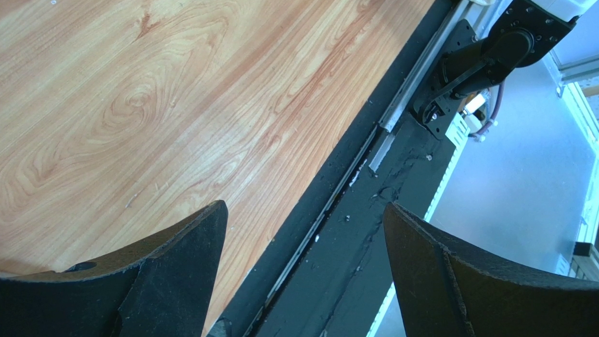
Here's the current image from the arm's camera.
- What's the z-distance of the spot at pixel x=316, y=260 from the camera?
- Around 0.319 meters.
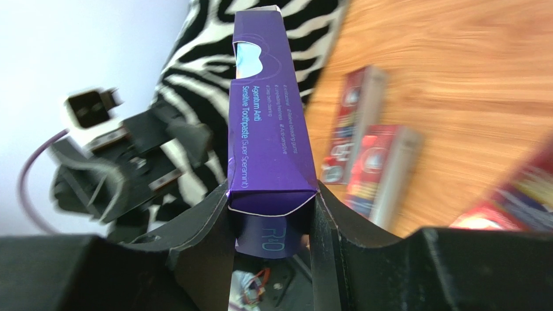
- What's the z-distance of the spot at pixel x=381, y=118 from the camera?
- Around 0.434 meters.
